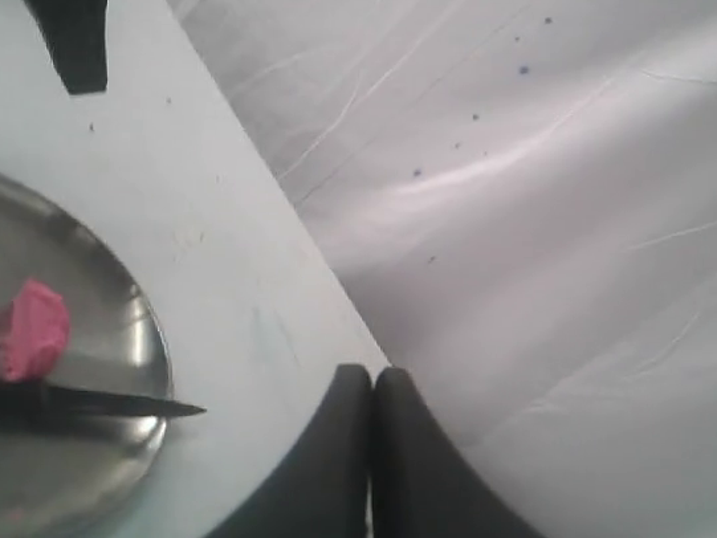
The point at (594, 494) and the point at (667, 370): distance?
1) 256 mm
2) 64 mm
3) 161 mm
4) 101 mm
3
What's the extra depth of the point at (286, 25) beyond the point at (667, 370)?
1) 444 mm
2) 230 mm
2
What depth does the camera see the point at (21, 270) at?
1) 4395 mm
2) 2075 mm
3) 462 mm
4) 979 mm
3
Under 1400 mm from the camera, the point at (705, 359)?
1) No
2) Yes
2
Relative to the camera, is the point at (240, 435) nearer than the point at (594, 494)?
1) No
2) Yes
2
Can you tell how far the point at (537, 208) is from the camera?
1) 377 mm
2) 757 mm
2
